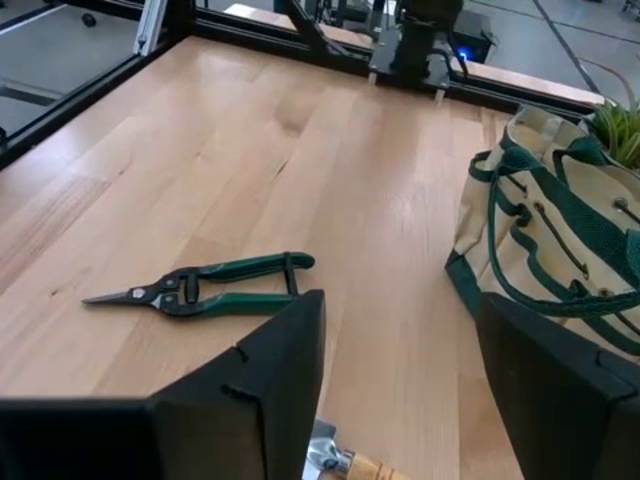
Prompt: Laying a cloth over one half of the frame, right or left, which half leaves the part of the bag at pixel 608,267 covered?
Response: right

Prompt: In the camera view, which side of the shears, left or right, faces toward the gripper?
Response: right

